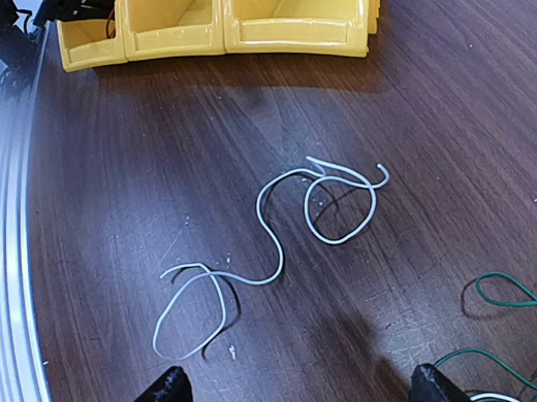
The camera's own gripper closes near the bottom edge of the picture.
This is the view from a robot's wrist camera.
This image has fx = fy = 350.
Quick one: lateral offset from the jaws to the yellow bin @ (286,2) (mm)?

left 12 mm

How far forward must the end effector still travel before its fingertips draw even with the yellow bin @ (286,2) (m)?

0.321 m

